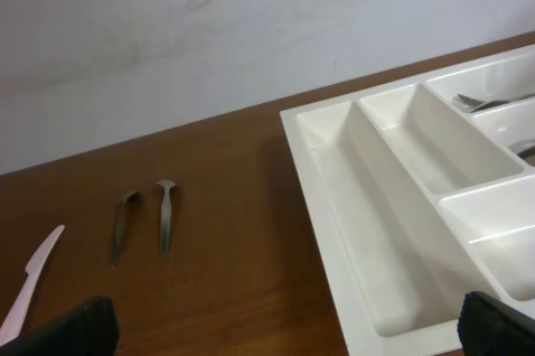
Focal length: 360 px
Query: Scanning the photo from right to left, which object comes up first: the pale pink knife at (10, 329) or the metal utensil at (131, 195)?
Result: the metal utensil
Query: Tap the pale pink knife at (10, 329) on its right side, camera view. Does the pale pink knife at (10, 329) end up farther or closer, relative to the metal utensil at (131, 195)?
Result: farther
